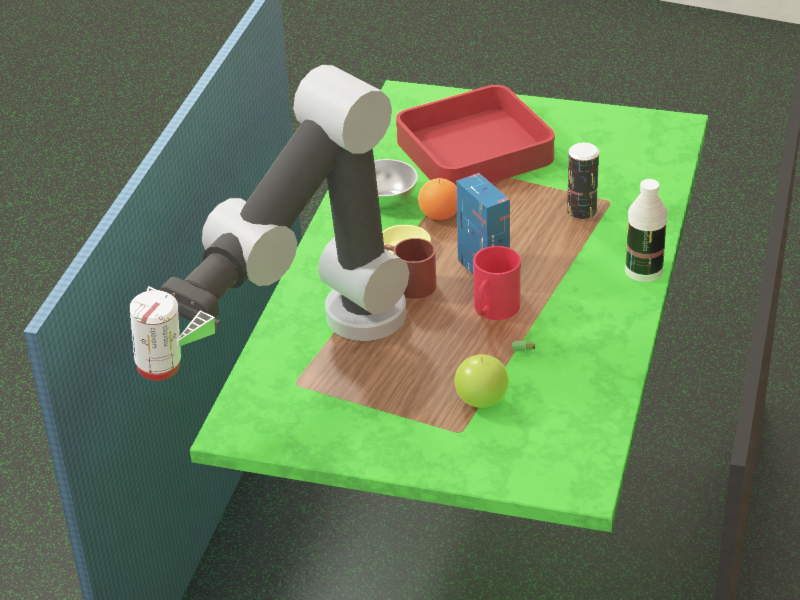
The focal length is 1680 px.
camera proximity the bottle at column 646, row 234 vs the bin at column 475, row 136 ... bottle
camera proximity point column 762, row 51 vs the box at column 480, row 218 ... box at column 480, row 218
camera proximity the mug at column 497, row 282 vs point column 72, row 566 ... mug at column 497, row 282
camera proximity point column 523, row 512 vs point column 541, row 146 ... point column 523, row 512
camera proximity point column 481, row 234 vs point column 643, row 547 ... point column 481, row 234
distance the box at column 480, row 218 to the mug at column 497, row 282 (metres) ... 0.12
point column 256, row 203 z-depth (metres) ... 2.56
